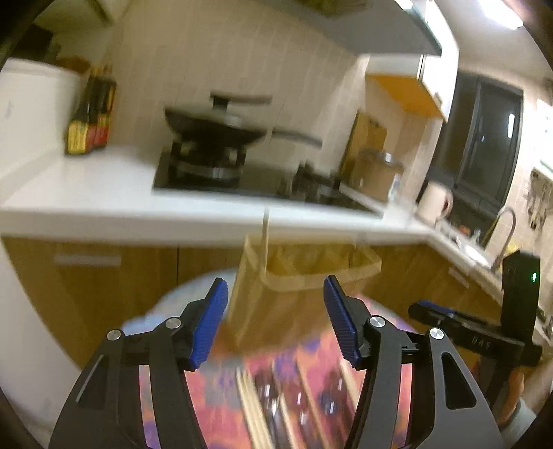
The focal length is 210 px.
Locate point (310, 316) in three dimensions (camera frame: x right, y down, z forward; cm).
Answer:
(4.3, 10.9, 24.8)

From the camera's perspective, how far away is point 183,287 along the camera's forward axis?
340 millimetres

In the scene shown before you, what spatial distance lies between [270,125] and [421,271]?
1.023 metres

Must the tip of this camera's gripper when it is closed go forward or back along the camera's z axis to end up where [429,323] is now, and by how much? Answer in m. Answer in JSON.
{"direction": "forward", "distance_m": 0.029}

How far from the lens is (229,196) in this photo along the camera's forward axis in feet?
1.389

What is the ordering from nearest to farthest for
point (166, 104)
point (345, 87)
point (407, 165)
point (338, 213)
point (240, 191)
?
point (240, 191) → point (338, 213) → point (166, 104) → point (345, 87) → point (407, 165)

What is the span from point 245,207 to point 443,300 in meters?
1.012

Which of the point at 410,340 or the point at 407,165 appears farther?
the point at 407,165

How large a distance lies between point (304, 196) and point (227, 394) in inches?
20.13

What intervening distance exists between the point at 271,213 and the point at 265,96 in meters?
0.669

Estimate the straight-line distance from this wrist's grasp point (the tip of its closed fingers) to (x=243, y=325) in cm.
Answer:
11.6

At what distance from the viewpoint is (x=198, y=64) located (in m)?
0.596

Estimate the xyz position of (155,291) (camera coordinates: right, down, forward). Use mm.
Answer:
(-238, 122, 358)

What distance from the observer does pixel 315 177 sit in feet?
2.498

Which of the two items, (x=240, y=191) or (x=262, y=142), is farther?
(x=262, y=142)

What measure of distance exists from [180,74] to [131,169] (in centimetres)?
48.4

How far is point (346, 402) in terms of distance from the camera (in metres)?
0.206

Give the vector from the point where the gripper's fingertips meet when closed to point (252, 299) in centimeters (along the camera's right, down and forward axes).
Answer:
(-2.3, 3.2, 6.5)

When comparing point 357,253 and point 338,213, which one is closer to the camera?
point 357,253

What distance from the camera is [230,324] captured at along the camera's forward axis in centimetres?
24.7

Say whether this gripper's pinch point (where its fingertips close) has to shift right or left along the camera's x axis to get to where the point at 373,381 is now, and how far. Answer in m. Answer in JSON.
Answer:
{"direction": "right", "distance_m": 0.030}

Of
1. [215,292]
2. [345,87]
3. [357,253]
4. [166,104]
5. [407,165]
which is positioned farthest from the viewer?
[407,165]

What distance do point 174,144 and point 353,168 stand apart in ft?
3.203

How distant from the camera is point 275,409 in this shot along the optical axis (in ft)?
0.601

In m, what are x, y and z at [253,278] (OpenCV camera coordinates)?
(-0.021, 0.044, 0.190)

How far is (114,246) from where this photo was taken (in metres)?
0.272

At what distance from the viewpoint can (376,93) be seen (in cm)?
100.8
